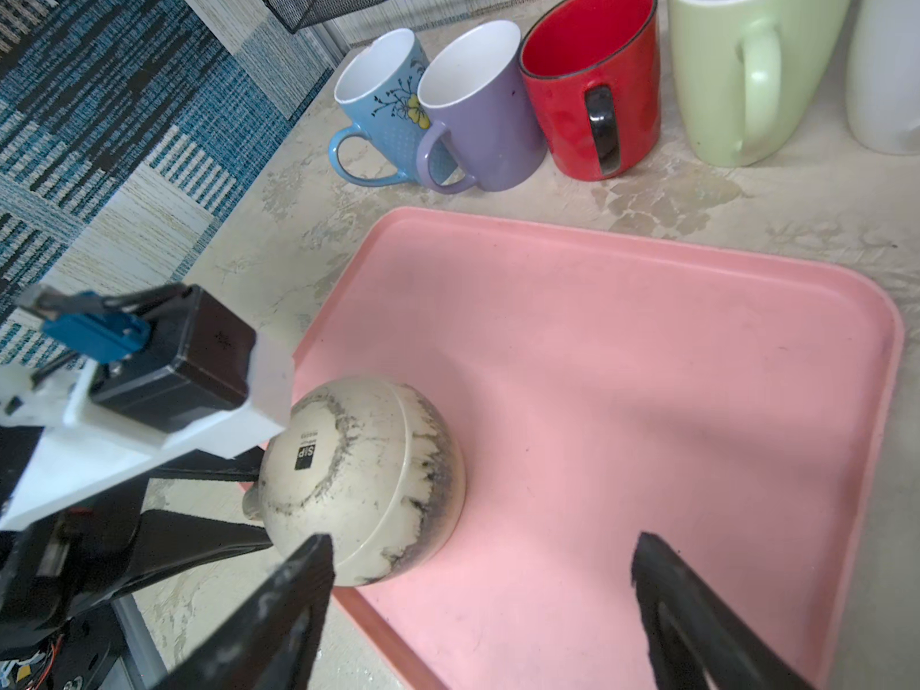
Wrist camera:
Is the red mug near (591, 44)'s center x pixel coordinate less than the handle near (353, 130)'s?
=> no
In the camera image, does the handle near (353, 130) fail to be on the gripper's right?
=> yes
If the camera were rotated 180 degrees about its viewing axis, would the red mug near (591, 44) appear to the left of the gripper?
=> yes
